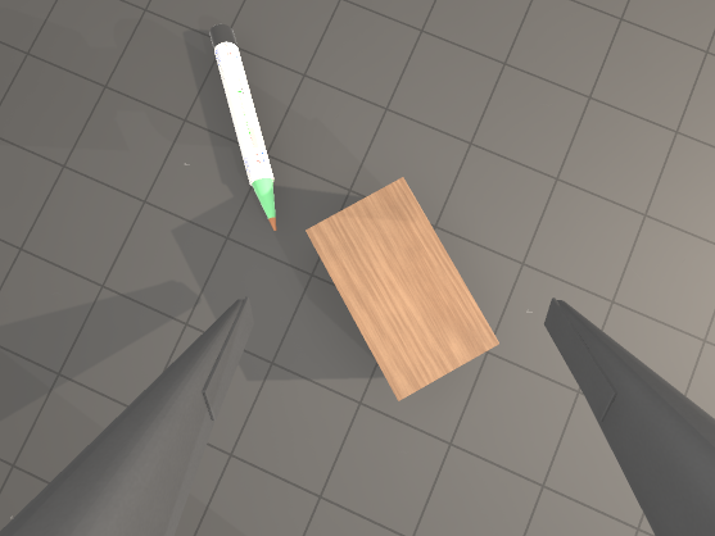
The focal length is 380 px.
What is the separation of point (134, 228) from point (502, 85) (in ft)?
0.821

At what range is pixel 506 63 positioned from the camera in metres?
0.239

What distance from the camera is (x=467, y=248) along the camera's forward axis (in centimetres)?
23.3

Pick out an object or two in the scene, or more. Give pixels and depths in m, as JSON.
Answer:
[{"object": "block", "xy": [402, 289], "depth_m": 0.183}, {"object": "marker", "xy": [244, 117], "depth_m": 0.230}]

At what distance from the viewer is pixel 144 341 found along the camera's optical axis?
0.240 m

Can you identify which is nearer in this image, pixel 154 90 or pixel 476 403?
pixel 476 403

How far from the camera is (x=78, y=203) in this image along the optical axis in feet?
0.812

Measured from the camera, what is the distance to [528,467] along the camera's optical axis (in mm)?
223

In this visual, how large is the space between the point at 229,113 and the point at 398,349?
0.601ft

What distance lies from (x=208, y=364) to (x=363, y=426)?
148mm

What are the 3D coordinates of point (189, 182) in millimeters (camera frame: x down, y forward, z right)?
(-54, 245, -106)

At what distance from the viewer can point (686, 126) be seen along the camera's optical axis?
0.755 feet

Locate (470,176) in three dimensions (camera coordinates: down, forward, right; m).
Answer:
(-0.058, 0.235, 0.071)

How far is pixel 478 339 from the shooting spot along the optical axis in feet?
0.590

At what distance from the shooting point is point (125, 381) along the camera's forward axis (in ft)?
0.783

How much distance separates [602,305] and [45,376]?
340 millimetres
